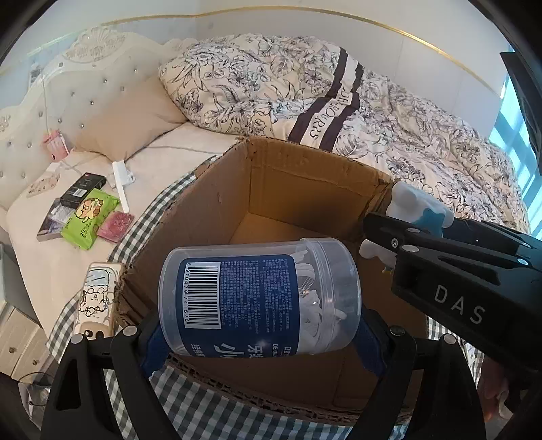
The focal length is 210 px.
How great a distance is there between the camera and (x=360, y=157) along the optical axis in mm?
447

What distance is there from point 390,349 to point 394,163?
1.705 ft

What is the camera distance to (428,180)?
39.9 centimetres

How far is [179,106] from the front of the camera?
23.34 inches

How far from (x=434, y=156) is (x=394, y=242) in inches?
27.10

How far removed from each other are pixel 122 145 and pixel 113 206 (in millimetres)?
254

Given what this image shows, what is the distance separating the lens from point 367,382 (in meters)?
0.15

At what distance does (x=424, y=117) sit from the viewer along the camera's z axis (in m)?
0.52

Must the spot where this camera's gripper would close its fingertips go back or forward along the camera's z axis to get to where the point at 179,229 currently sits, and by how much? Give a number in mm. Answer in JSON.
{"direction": "forward", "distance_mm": 48}

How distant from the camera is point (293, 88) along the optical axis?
0.60m

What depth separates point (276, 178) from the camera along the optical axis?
0.982 ft

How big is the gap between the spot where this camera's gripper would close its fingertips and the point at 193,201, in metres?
0.11

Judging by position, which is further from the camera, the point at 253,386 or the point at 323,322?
the point at 253,386

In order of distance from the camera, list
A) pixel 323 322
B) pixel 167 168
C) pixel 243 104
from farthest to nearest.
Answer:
pixel 243 104
pixel 167 168
pixel 323 322

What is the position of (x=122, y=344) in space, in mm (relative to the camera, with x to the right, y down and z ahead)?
(-56, 45, 60)

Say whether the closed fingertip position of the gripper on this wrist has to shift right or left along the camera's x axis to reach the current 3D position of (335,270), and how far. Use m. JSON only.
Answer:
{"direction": "right", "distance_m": 0.031}

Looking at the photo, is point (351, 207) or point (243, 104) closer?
point (351, 207)

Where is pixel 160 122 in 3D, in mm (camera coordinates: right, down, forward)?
(-347, -370, 571)

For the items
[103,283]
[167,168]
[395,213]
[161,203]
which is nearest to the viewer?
[395,213]

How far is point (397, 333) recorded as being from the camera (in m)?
0.07

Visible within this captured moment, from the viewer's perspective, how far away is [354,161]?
0.24 meters

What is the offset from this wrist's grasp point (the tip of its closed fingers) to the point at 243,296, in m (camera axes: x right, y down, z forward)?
(-0.007, -0.010, -0.054)

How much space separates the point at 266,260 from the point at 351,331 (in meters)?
0.05

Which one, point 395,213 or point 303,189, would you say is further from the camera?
point 303,189

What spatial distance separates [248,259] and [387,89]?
38.52 inches

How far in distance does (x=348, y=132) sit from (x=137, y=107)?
690mm

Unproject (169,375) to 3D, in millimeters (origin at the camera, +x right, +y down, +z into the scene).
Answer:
(-112, 171, 188)
